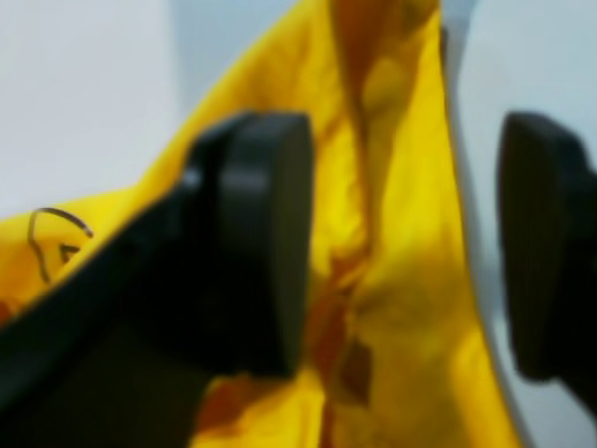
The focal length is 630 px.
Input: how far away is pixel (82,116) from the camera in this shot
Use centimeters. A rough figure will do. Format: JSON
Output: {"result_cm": 34}
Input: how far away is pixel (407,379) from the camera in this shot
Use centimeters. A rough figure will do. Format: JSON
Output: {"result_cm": 22}
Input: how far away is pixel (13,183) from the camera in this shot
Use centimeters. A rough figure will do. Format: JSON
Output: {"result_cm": 36}
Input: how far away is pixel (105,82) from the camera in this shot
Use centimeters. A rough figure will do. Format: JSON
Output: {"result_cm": 34}
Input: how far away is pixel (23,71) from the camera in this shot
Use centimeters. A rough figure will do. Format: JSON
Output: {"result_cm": 38}
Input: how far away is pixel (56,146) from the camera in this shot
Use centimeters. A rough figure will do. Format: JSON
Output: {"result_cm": 35}
